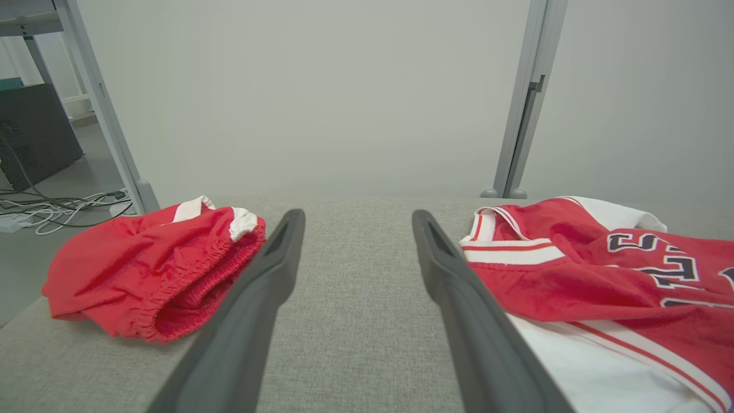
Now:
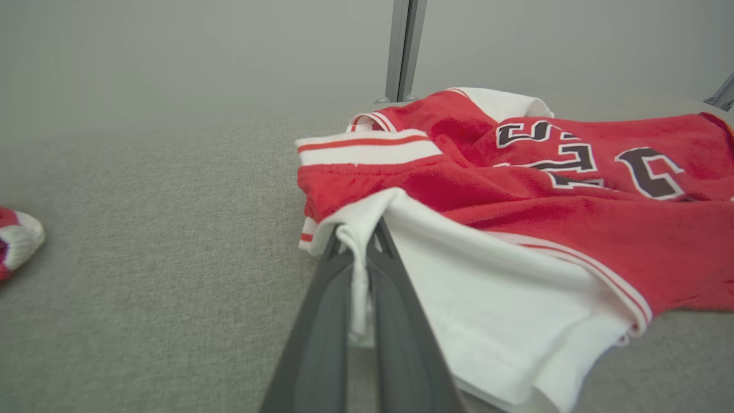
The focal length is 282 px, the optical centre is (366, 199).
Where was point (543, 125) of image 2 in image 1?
[651, 237]
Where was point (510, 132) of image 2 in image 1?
[620, 240]
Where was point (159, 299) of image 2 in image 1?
[361, 312]
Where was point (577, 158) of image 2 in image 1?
[680, 268]
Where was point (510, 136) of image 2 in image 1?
[620, 244]
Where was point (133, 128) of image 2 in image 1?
[317, 198]
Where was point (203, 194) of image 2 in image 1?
[376, 251]
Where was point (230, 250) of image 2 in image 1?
[400, 291]
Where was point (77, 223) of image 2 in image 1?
[301, 256]
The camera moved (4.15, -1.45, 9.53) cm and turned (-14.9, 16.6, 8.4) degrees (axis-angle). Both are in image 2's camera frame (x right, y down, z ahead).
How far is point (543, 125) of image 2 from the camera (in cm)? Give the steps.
Same point in image 1: (651, 237)
Lens distortion: too large to triangulate
Estimated depth ≈ 20.1 cm
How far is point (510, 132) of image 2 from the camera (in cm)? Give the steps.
Same point in image 1: (620, 240)
Lens distortion: too large to triangulate
Estimated depth ≈ 20.0 cm
